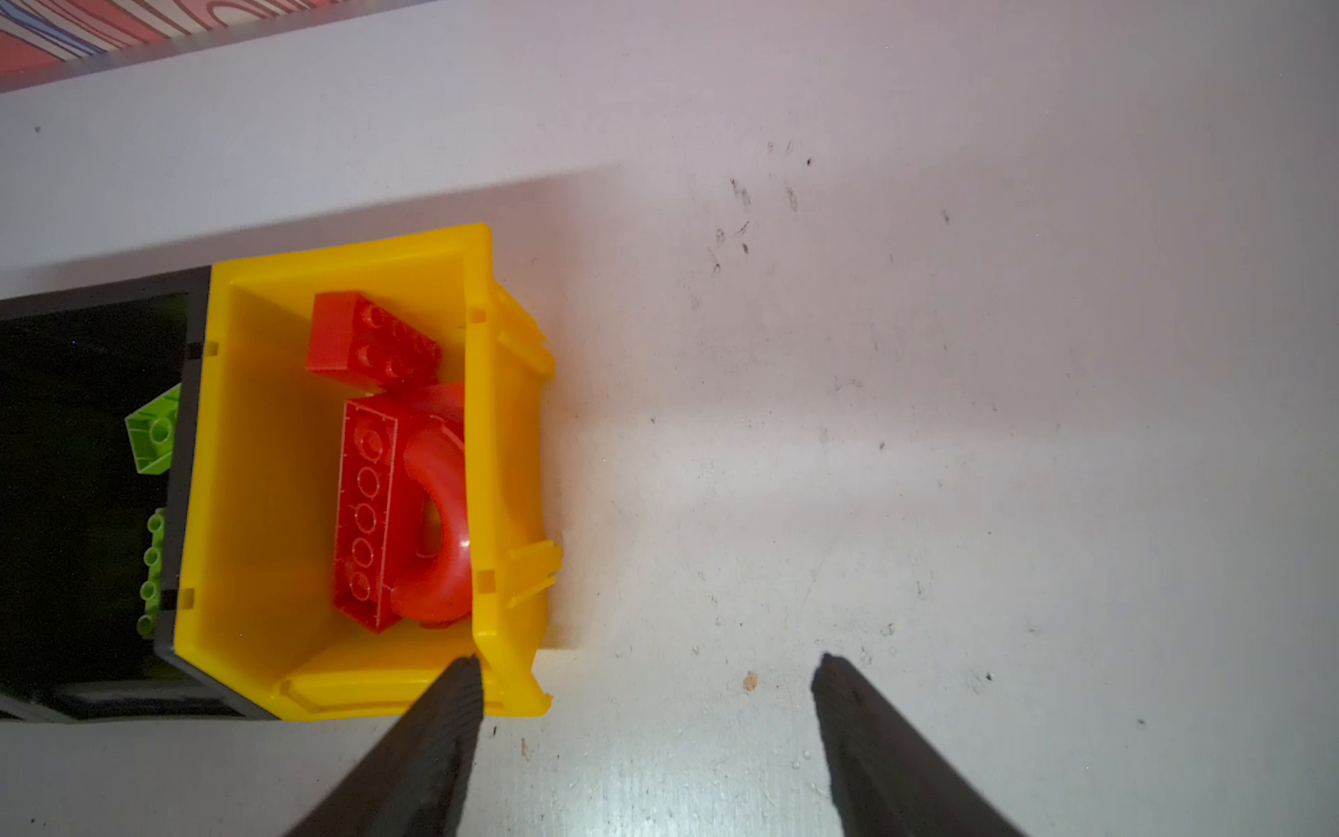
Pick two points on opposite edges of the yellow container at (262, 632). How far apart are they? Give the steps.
True span ≈ 18.3 cm
Edges: (360, 244), (370, 715)
Span in pixels = √((370 - 360)² + (715 - 244)²) = 471 px
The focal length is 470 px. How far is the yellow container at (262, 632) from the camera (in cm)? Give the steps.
Distance from the camera = focal length × true span / span in pixels = 470 × 18.3 / 471 = 18.3 cm
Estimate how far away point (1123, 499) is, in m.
0.200
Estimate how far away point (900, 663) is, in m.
0.203
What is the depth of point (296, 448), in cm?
21.3
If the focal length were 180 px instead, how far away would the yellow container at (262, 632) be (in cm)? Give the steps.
Distance from the camera = focal length × true span / span in pixels = 180 × 18.3 / 471 = 7.0 cm
